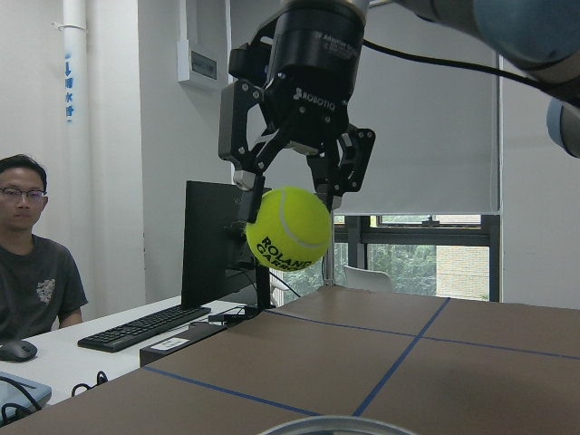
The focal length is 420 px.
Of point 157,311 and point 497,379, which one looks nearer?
point 497,379

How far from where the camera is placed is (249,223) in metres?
0.332

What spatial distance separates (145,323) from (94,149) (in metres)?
1.483

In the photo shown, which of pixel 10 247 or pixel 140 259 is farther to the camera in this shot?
pixel 140 259

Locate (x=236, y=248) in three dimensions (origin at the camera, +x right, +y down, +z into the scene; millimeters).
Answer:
(-155, 87, 1234)

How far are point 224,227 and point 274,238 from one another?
0.855 m

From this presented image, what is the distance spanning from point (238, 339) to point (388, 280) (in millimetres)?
1328

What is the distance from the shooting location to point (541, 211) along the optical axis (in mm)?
2129

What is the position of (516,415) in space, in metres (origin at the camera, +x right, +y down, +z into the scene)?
(0.306, 0.266, 0.567)

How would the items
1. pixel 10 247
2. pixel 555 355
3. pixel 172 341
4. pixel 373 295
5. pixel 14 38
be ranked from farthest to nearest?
pixel 14 38, pixel 10 247, pixel 373 295, pixel 172 341, pixel 555 355

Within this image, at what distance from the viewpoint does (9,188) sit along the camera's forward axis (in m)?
1.430

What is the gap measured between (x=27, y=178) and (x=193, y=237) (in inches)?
32.90

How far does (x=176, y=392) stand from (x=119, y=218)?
1889 millimetres

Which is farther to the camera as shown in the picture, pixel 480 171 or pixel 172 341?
pixel 480 171

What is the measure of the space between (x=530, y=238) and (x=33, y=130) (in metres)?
2.746

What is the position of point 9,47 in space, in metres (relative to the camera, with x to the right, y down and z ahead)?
(-1.513, -0.927, 2.254)

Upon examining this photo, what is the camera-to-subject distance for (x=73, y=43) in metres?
2.334

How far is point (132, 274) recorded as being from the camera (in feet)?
7.612

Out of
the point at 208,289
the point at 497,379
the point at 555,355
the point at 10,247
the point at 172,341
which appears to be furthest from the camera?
the point at 10,247

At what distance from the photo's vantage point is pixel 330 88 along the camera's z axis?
341 millimetres

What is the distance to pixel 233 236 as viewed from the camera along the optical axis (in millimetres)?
1214

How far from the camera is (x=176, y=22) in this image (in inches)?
99.88

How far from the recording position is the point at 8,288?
4.714 feet
